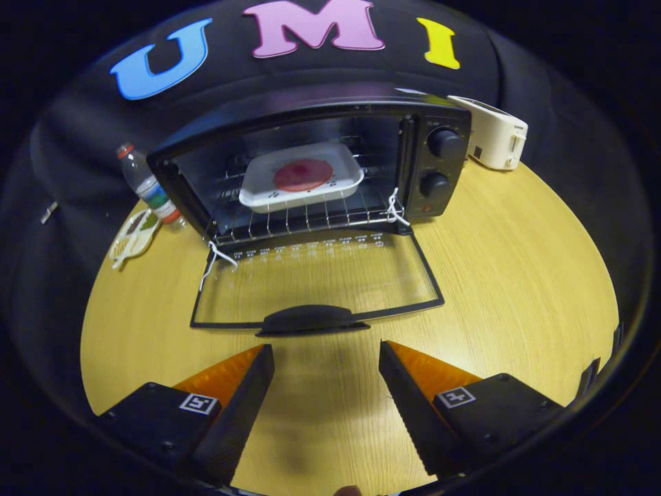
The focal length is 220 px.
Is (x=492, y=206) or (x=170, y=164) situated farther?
(x=492, y=206)

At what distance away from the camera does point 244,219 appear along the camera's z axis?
0.902 feet

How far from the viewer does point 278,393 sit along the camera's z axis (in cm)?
17.1

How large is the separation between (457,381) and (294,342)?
17.3cm

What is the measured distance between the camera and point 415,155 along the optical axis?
0.644 feet

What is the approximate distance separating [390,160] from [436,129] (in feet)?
0.234

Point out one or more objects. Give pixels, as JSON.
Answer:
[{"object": "handle", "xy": [309, 319]}, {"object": "toaster oven", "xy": [319, 166]}]

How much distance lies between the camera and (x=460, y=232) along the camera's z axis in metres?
0.290

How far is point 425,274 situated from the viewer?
0.817ft

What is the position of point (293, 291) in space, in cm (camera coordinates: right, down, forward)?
(-4.3, 5.9, 25.5)

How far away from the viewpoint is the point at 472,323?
0.197 m

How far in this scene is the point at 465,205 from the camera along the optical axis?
331mm

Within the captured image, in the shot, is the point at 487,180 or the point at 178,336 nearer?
the point at 178,336

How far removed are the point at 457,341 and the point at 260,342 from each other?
0.700 ft

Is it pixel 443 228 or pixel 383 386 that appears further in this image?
pixel 443 228

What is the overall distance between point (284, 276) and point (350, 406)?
0.190 m

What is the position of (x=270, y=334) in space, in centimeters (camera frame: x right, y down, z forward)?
(-6.5, 10.7, 21.8)

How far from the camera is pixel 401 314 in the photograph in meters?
0.216
